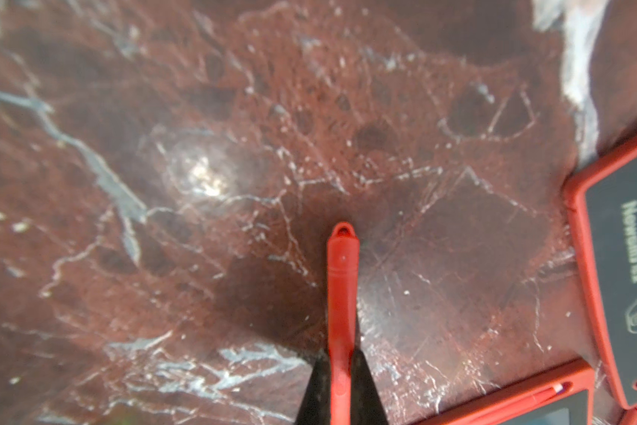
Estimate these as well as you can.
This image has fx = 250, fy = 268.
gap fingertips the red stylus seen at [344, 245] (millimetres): 48
